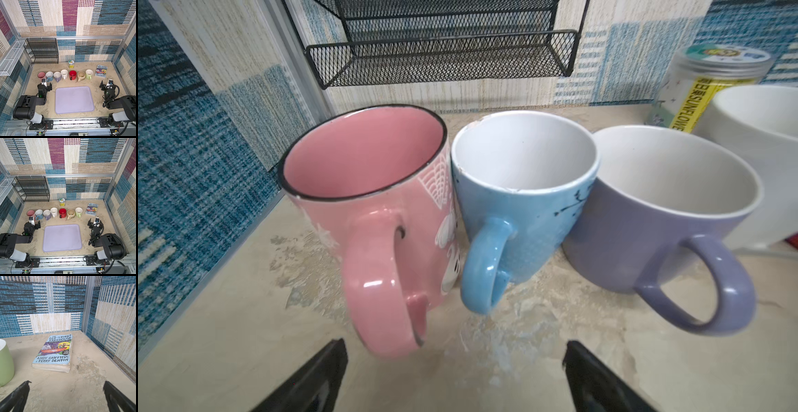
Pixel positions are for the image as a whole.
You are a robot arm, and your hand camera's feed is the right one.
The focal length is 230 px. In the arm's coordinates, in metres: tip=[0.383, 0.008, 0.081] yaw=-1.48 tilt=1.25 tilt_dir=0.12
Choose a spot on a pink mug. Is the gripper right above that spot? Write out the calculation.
Pink mug: at (367, 199)
Going straight down, the gripper lands at: (462, 372)
Gap right in the picture ≈ -0.030 m
Gap up in the picture ≈ 0.034 m
Picture right, in the arm's axes = (cos(yaw), sin(yaw)) = (cos(-1.48), sin(-1.48)) = (0.091, -0.996)
Picture up, in the arm's axes = (-sin(yaw), cos(yaw)) = (0.996, 0.091)
Move = gap right × picture right + gap up × picture up = -0.030 × (0.091, -0.996) + 0.034 × (0.996, 0.091) = (0.031, 0.033) m
New position = tip + move = (0.383, 0.008) + (0.031, 0.033) = (0.414, 0.041) m
Distance to move = √(0.031² + 0.033²) = 0.045 m
Lined up (within 0.02 m)? 0.045 ≥ 0.02, so no
